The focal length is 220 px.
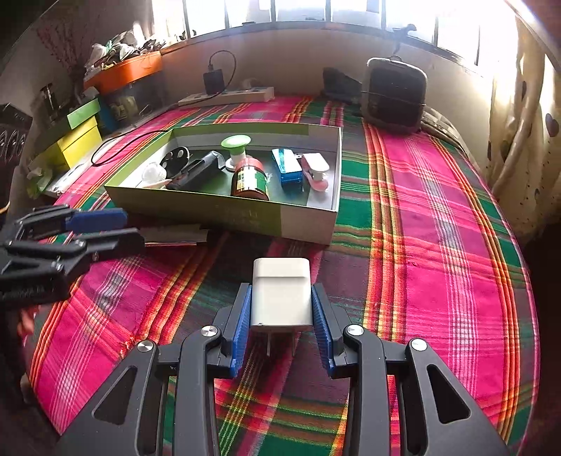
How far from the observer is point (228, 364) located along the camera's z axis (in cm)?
6.6

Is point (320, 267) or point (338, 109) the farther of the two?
point (338, 109)

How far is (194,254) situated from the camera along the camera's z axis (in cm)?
16.1

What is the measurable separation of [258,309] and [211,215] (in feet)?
0.298

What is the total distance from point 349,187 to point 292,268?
12.9 cm

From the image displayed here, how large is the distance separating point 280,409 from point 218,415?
3.6 centimetres

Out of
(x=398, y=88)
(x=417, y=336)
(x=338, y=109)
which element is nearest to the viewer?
(x=417, y=336)

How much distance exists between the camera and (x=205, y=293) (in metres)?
0.139

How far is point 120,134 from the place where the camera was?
42.7 cm

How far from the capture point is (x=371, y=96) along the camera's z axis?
11.53 inches

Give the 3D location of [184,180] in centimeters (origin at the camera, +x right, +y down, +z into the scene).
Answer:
(-9.2, -5.4, 19.1)

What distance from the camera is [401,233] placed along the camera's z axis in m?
0.165

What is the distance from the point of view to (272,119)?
34.0 centimetres

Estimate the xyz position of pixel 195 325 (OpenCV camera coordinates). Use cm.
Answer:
(-5.5, 5.8, 12.4)

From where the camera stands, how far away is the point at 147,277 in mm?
147

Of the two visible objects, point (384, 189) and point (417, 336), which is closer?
point (417, 336)

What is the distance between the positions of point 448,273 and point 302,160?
0.176 metres

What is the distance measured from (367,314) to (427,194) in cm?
16.8

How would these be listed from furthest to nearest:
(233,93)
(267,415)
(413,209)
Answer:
(233,93) > (413,209) > (267,415)

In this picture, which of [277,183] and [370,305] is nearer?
[370,305]

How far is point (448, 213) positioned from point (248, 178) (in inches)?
8.17

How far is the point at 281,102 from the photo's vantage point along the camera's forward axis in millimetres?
421

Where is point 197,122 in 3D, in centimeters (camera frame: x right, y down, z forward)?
(-16.4, -22.6, 36.7)
